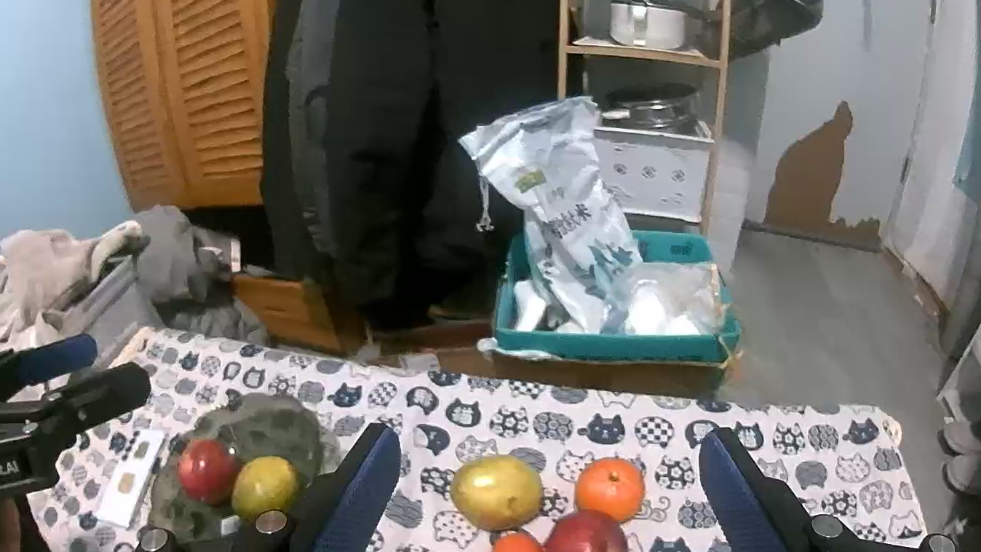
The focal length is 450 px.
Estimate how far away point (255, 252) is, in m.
1.01
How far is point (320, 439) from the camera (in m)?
0.44
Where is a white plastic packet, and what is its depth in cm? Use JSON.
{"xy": [537, 154], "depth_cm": 61.5}
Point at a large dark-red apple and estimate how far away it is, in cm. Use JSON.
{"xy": [586, 549], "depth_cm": 30.9}
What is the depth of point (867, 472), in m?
0.38
